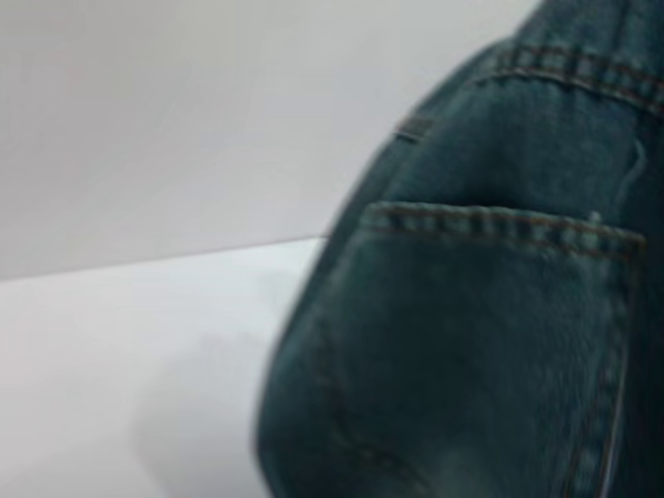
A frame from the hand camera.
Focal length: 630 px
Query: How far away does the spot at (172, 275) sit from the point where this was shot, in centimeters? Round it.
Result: Depth: 46 centimeters.
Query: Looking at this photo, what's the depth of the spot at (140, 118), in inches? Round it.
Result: It's about 15 inches away.
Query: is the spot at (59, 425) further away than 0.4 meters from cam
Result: no
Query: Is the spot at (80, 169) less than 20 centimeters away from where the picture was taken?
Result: no
